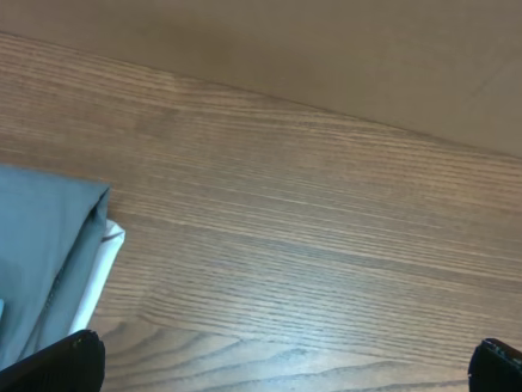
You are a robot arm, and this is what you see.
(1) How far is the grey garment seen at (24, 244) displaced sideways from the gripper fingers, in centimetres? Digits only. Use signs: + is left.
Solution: 16.5
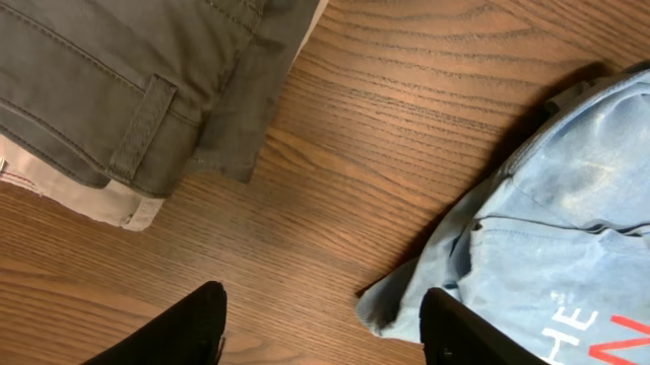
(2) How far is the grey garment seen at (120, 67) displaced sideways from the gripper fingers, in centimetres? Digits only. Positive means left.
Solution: 8.3
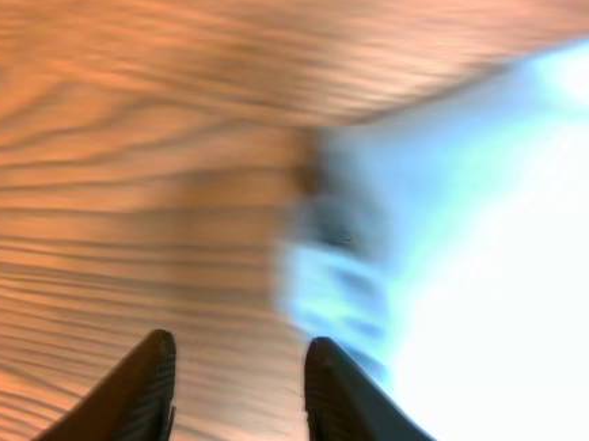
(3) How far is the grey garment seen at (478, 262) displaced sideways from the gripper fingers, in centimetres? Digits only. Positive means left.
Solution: -8.3
